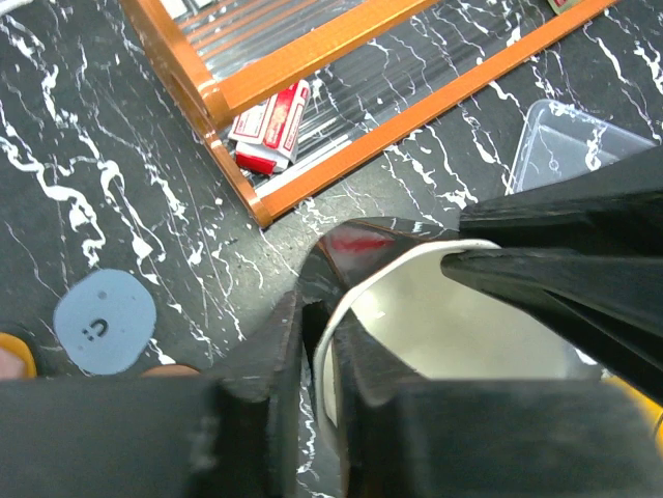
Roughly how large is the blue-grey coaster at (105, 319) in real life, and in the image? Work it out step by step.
True span ≈ 8.4 cm
Edges: (70, 357), (142, 285)
Span in the image = sqrt((142 - 70)^2 + (357 - 285)^2) = 102 px
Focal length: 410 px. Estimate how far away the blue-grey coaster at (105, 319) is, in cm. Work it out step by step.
Distance = focal length * true span / span in the image = 410 * 8.4 / 102 = 33.8 cm
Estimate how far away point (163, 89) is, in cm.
38.0
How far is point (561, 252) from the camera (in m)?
0.095
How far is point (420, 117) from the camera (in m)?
0.386
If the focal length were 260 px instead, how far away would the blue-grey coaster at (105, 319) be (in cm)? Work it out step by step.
Distance = focal length * true span / span in the image = 260 * 8.4 / 102 = 21.4 cm
